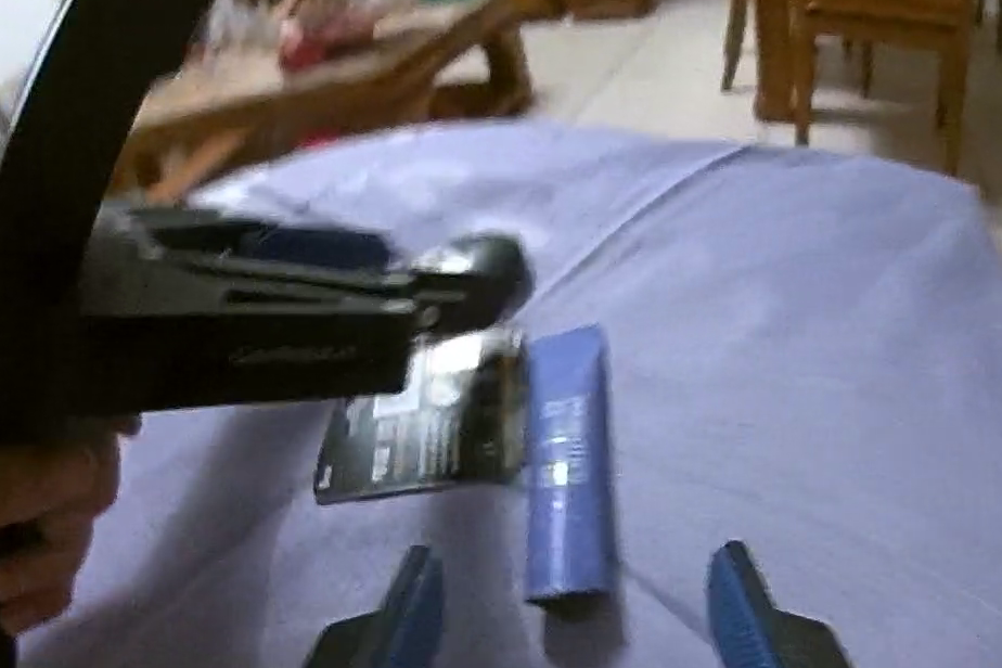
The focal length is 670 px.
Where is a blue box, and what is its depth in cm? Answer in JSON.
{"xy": [570, 467], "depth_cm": 17.3}
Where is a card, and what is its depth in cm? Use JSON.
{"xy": [433, 427], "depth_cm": 20.4}
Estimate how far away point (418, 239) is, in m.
0.288
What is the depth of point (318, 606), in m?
0.171
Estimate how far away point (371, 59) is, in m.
1.478
